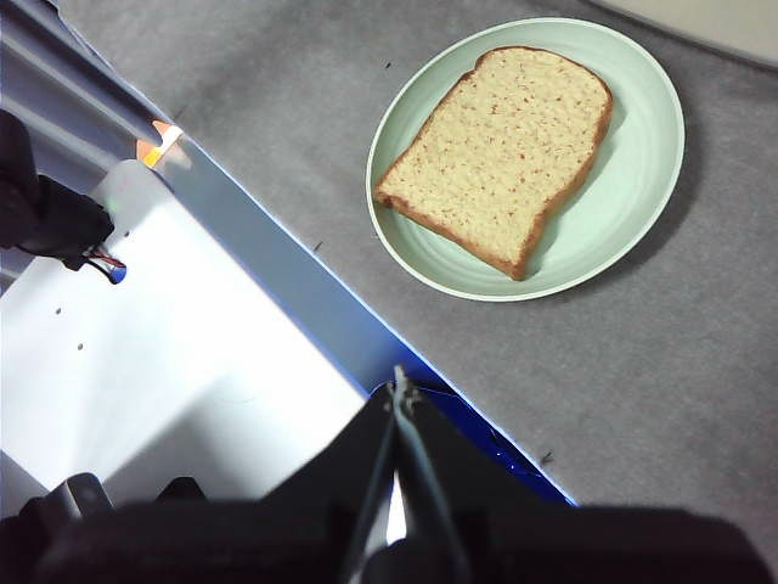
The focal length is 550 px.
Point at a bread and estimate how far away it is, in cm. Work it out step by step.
Position in the image: (499, 151)
Opposite edges: (445, 236), (558, 55)
Size in the image = √((558 − 445)² + (236 − 55)²) = 213 px
Real size ≈ 14.3 cm
Depth = focal length × real size ÷ size in the image = 550 × 14.3 ÷ 213 = 36.9 cm
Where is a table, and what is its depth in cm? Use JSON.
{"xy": [681, 403], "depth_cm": 29.3}
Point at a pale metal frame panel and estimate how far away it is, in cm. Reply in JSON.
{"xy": [184, 366], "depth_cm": 41.5}
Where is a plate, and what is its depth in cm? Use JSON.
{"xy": [632, 207], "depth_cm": 32.8}
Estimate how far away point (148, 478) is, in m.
0.398
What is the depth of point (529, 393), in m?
0.324
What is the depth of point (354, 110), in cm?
44.0
